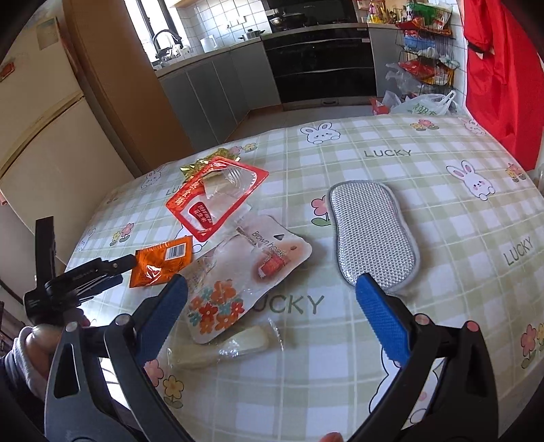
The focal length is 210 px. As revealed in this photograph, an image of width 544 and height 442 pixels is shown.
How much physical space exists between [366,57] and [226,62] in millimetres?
1205

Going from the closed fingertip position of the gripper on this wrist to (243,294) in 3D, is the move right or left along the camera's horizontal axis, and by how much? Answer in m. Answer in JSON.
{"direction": "left", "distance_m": 0.032}

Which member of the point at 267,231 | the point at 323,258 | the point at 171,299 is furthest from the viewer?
the point at 267,231

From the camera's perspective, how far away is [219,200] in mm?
292

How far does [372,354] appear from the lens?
14.4 cm

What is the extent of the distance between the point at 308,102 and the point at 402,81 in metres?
0.95

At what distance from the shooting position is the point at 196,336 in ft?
0.62

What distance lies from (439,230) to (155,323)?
29.2 centimetres

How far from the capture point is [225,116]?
1.50 metres

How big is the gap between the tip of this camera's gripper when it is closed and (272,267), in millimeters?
90

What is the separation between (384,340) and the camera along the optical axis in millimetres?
70

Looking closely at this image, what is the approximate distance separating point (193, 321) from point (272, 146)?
364 millimetres

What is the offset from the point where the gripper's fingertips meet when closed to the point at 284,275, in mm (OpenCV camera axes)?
(10, 22, 76)

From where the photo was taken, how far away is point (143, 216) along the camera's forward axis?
39.9 centimetres

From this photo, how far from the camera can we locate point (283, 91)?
1.72 metres

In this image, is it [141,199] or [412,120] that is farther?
[141,199]

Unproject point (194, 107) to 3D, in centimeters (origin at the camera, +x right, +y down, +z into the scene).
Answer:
(-49.8, -70.8, 114.6)

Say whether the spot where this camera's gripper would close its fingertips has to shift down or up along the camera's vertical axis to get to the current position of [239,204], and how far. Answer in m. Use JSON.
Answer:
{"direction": "up", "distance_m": 0.053}

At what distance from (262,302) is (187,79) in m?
1.37

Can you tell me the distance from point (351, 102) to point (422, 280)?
1937 mm

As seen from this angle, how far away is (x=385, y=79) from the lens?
1306 mm

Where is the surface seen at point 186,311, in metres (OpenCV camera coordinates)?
(-0.105, 0.114, 0.220)

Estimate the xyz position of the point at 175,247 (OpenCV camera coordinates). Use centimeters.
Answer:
(-15.2, 4.6, 30.1)

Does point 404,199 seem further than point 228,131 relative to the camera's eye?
No

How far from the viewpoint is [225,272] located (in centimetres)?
24.0

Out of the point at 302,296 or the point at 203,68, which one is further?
the point at 203,68

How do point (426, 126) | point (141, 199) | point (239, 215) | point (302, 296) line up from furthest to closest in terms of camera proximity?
point (141, 199) > point (426, 126) > point (239, 215) > point (302, 296)
